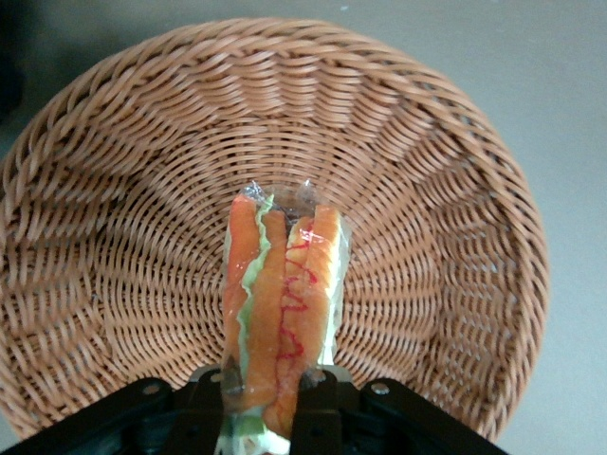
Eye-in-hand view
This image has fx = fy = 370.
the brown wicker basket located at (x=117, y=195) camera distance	211 mm
